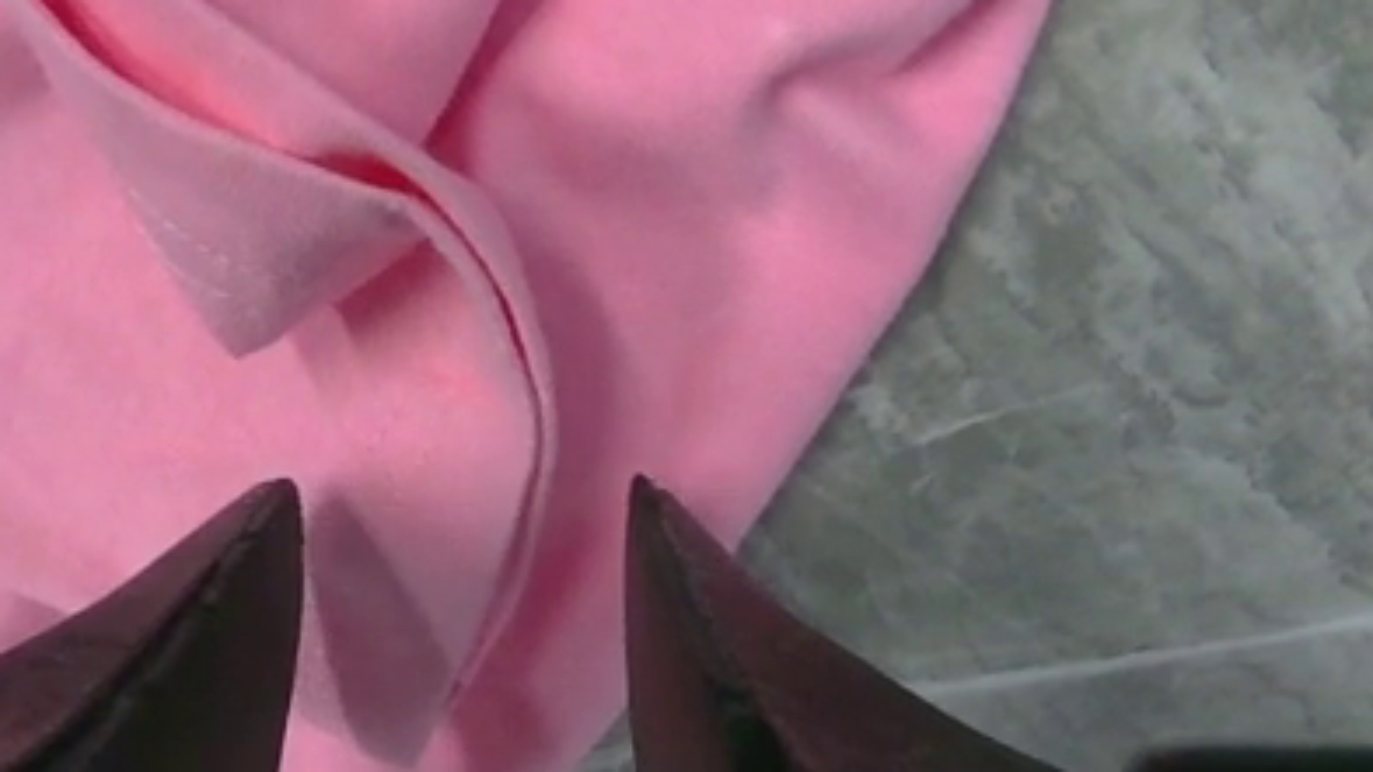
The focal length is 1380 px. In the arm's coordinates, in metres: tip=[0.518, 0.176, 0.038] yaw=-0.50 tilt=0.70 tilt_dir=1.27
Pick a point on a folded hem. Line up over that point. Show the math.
Folded hem: at (487, 291)
Where the gripper would land: (468, 500)
Error right in the picture: about 0.004 m
Error up in the picture: about 0.025 m
Picture right, in the arm's axes = (cos(yaw), sin(yaw)) = (cos(-0.50), sin(-0.50)) = (0.878, -0.479)
Picture up, in the arm's axes = (-sin(yaw), cos(yaw)) = (0.479, 0.878)
Move = error right * picture right + error up * picture up = 0.004 * (0.878, -0.479) + 0.025 * (0.479, 0.878) = (0.015, 0.020) m
Target = tip + move = (0.518, 0.176) + (0.015, 0.020) = (0.533, 0.196) m
Distance to move = sqrt(0.015^2 + 0.020^2) = 0.025 m
Lined up to begin with (within 0.02 m)? 0.025 >= 0.02, so no
